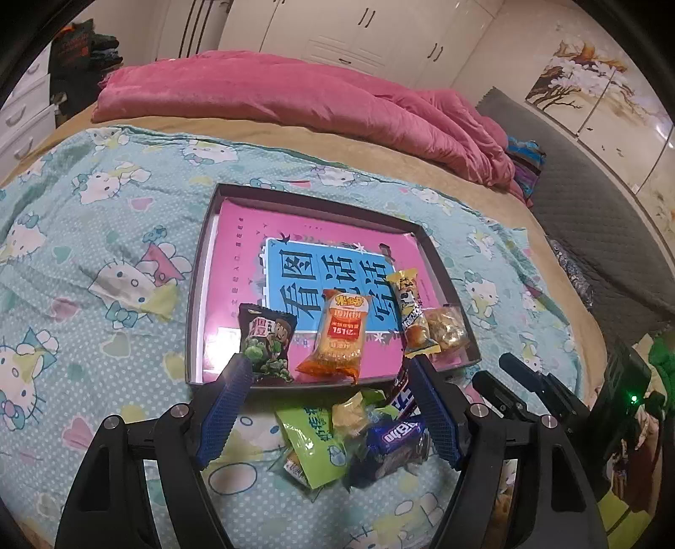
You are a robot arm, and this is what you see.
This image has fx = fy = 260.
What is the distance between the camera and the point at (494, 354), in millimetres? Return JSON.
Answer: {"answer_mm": 320}
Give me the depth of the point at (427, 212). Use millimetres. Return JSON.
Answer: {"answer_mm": 474}
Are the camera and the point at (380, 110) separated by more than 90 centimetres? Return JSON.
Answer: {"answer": false}
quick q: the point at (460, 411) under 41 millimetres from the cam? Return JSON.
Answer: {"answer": false}
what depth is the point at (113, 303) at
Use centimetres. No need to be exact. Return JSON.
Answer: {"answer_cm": 18}
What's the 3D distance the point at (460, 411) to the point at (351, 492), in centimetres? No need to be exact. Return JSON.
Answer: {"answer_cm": 16}
